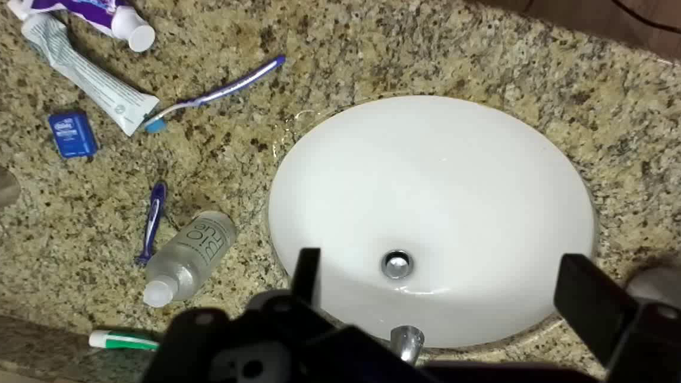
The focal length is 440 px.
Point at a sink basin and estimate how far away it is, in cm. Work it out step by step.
Position in the image: (434, 178)
Edge pixels: (270, 188), (594, 253)
Size in pixels = √((594 - 270)² + (253 - 188)²) = 330 px
Actual size ≈ 40.4 cm
Distance from the camera = focal length · actual size / size in pixels = 440 · 40.4 / 330 = 53.9 cm
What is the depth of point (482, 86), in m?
0.47
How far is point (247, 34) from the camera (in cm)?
47.3
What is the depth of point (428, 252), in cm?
56.1
